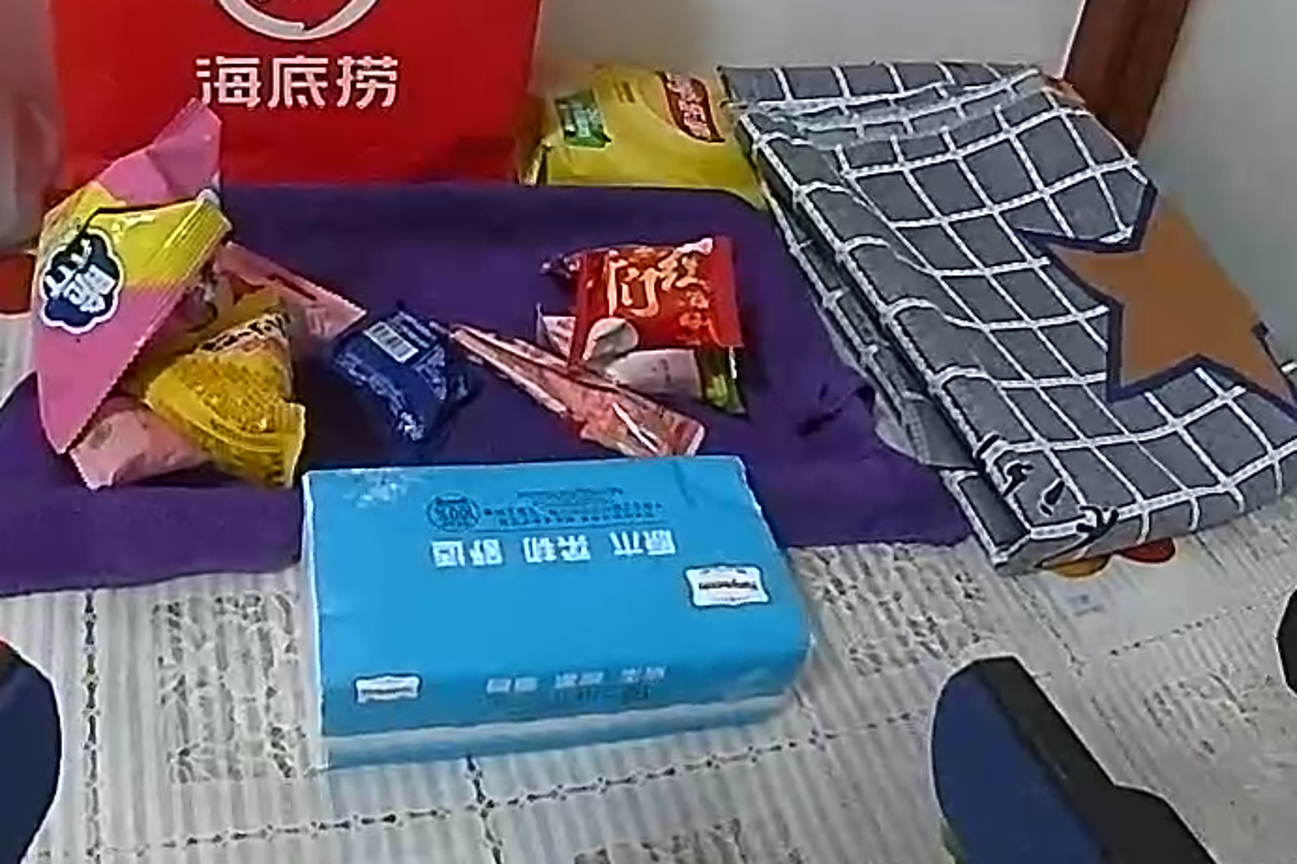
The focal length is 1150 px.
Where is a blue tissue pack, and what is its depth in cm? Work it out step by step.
Position in the image: (546, 615)
Endpoints: (307, 620), (797, 585)
Size in pixels = √((797 − 307)² + (620 − 585)²) = 491 px
True size ≈ 15.5 cm
Distance from the camera = focal length × true size ÷ size in pixels = 1150 × 15.5 ÷ 491 = 36.3 cm
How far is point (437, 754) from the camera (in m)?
0.35
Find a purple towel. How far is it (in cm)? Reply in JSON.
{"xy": [124, 531], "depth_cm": 38.3}
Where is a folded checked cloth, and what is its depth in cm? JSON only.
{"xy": [1024, 302], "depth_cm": 56.1}
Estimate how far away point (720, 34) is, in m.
0.70
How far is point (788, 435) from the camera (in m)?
0.49
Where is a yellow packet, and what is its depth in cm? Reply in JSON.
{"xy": [649, 134], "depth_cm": 61.2}
